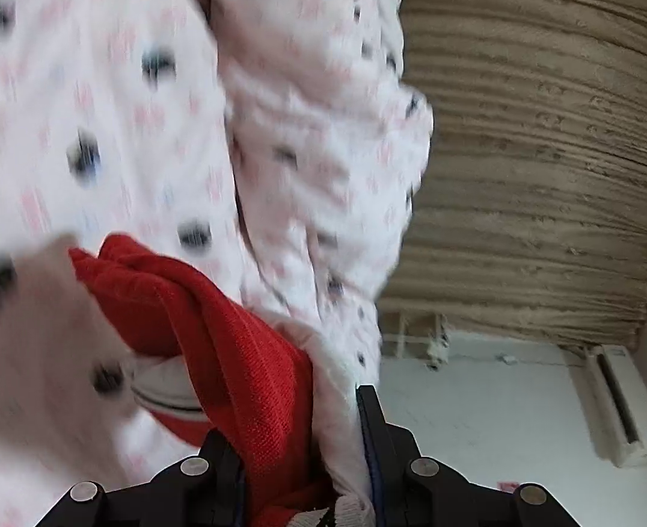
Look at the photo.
Of the two, the spot at (95, 189) and the red garment seen at (207, 317), which is closest to the camera? Use a full sentence.
=> Weighing the spot at (95, 189) against the red garment seen at (207, 317) for camera distance, the nearer is the red garment seen at (207, 317).
Is the spot at (490, 183) at a shallower depth than the spot at (25, 507)?
=> No.
the camera and the spot at (431, 2) more than 290 centimetres apart?
=> No.
